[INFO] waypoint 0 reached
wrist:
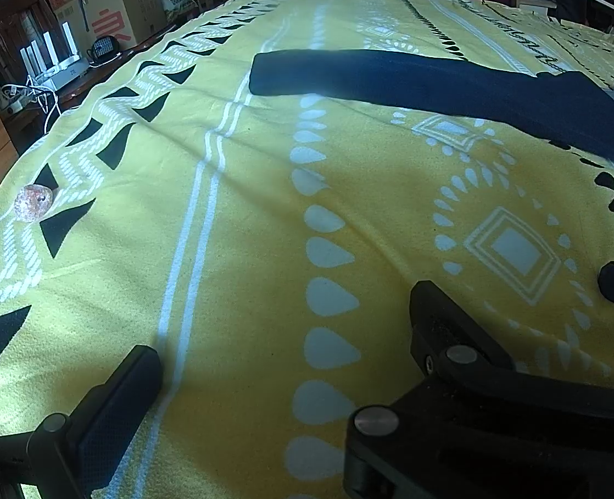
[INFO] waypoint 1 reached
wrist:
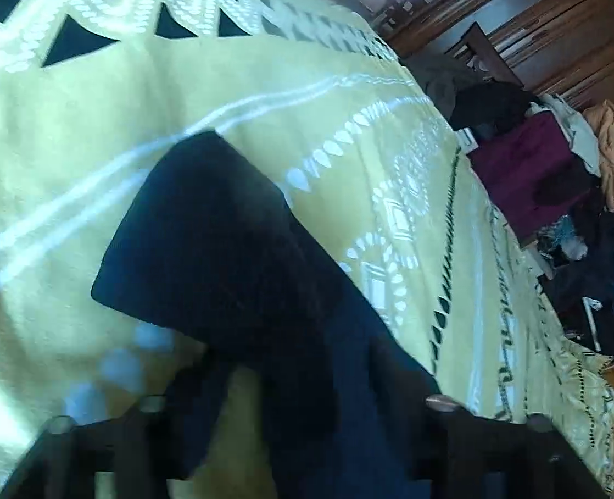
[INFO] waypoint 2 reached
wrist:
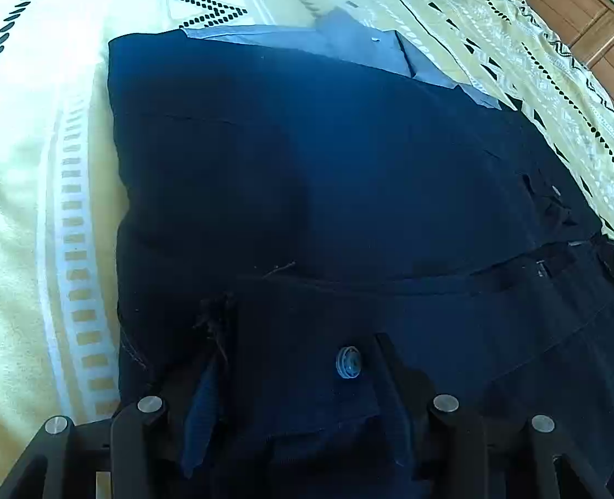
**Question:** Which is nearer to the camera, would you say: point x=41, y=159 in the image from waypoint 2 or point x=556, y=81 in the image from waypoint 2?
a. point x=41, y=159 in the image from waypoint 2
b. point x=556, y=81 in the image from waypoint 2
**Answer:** a

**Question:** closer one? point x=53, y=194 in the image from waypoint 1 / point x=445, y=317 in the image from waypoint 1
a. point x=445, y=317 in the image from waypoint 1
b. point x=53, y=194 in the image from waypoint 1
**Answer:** b

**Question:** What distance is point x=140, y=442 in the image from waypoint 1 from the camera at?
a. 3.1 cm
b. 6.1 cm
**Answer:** b

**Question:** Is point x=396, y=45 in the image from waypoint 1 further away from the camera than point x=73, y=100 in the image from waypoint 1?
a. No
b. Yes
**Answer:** b

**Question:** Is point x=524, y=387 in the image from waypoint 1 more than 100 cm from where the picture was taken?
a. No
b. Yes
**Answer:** a

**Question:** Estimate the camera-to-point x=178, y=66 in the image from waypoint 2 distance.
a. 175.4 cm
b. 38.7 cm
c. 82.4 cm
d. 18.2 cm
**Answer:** d

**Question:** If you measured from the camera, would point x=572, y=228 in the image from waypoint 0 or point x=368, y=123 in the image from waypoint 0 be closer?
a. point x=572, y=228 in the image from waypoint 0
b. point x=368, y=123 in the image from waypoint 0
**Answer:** a

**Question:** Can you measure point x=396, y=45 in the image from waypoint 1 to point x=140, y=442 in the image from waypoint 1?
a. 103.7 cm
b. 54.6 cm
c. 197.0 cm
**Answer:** c

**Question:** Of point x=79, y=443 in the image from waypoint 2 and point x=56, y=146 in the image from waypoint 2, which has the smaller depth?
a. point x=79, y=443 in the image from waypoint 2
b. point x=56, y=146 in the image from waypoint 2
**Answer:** a

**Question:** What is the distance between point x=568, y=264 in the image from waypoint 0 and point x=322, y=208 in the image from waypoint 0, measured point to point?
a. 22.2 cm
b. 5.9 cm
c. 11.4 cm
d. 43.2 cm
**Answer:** c

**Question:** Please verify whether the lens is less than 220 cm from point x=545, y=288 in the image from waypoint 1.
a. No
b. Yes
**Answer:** b

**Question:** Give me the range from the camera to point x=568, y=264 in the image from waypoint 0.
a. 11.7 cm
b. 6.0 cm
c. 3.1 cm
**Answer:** a

